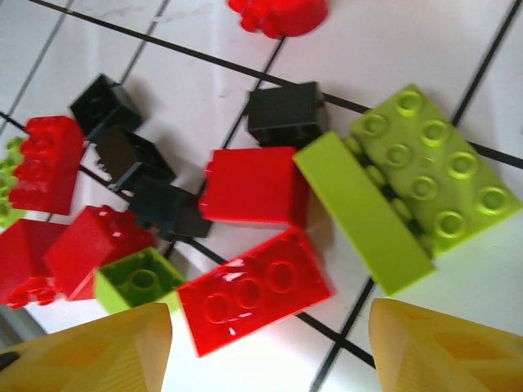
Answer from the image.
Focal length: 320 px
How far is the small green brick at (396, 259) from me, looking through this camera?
11.0 centimeters

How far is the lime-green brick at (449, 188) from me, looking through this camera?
11.8 centimeters

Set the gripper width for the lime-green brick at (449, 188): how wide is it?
3.2 centimeters

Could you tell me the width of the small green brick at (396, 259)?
1.9 centimeters

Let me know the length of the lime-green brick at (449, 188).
6.1 centimeters

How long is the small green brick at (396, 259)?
6.2 centimeters

